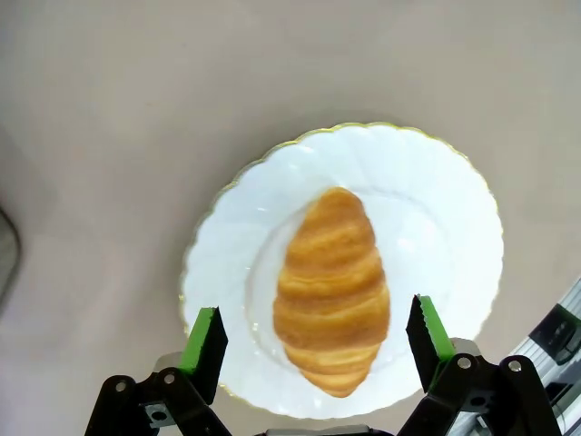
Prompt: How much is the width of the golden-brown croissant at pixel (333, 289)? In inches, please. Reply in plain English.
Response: The span of the golden-brown croissant at pixel (333, 289) from edge to edge is 2.6 inches.

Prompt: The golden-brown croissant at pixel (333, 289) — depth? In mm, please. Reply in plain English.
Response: Seen from the camera, the golden-brown croissant at pixel (333, 289) lies at a depth of 168 millimetres.

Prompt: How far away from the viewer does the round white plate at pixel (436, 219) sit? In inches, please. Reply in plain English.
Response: From the viewpoint of this photo, the round white plate at pixel (436, 219) is 7.7 inches away.

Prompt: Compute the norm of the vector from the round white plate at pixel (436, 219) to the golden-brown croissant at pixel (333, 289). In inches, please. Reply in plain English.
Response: As the crow flies, the round white plate at pixel (436, 219) to the golden-brown croissant at pixel (333, 289) is 3.3 inches.

